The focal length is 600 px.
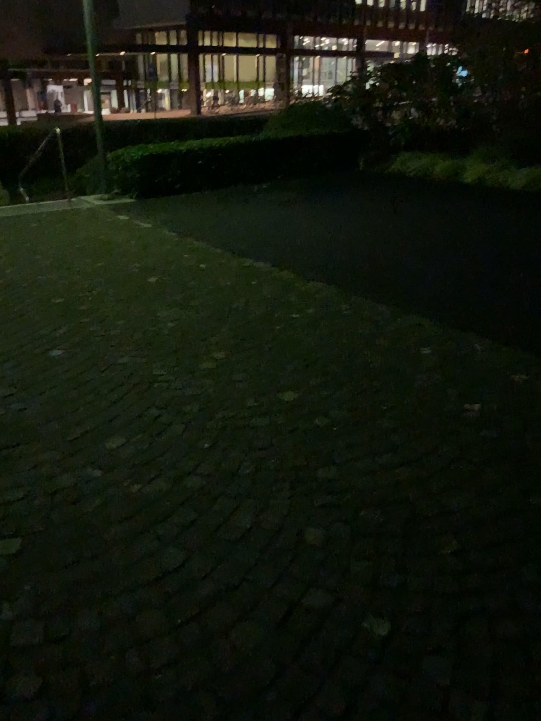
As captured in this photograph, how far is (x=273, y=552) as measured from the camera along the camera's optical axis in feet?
6.97

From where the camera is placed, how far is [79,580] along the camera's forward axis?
6.56 ft

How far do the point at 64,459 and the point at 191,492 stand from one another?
63 centimetres

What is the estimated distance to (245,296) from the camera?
15.2 feet

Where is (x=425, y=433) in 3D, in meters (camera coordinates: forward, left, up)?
(2.83, -0.74, -0.38)

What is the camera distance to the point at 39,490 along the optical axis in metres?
2.44

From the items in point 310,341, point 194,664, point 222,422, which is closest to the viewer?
point 194,664

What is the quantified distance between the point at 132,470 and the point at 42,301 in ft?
8.15

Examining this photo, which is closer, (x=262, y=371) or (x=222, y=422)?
(x=222, y=422)

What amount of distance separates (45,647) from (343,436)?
153 centimetres

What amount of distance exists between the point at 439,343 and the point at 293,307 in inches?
44.0

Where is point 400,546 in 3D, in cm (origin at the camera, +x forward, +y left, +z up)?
(214, -47, -69)

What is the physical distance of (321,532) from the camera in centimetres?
221

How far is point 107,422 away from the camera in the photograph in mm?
2938

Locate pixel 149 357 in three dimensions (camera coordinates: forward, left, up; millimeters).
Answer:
(3621, 723, -31)

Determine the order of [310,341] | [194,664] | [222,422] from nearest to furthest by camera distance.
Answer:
[194,664]
[222,422]
[310,341]

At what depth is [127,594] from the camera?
1.95 metres

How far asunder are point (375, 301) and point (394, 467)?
7.09 feet

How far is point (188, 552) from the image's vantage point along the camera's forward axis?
2.13 meters

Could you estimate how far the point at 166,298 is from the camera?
4.57 m

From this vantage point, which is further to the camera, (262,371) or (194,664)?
(262,371)

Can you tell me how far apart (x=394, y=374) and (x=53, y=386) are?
1.90 metres
